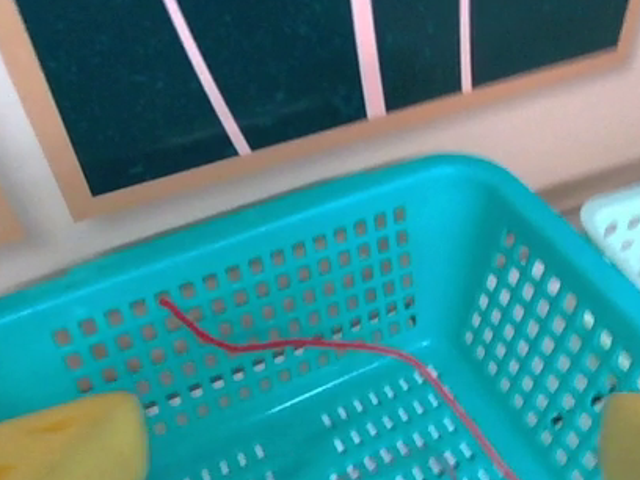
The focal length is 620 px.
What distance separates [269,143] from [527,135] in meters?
0.170

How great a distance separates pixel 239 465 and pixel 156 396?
0.173 ft

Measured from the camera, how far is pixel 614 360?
0.789 ft

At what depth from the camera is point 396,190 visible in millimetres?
292

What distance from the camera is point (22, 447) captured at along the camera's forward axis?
0.078m

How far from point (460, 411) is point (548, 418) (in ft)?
0.153

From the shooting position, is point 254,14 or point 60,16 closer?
point 60,16

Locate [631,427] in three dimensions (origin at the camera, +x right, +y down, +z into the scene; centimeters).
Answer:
(4.2, 2.5, 8.2)

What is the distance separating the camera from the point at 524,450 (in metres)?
0.296

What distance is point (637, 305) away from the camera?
232 millimetres

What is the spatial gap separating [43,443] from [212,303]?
207mm

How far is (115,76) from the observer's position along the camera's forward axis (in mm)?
255

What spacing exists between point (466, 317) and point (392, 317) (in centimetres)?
3.9

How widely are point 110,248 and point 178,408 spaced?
0.271 feet

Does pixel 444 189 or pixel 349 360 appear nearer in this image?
pixel 444 189

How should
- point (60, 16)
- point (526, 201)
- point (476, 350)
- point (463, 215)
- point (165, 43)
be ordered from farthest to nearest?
point (476, 350)
point (463, 215)
point (526, 201)
point (165, 43)
point (60, 16)

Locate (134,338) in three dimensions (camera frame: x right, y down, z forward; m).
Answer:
(-0.080, 0.042, 0.277)

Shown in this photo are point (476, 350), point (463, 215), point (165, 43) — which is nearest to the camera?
point (165, 43)

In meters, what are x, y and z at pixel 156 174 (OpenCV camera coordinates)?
(-0.076, -0.031, 0.293)

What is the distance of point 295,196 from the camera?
28.8cm

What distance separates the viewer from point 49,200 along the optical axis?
0.921ft

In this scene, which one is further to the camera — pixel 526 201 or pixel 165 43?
pixel 526 201

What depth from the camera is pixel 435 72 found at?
0.316 m
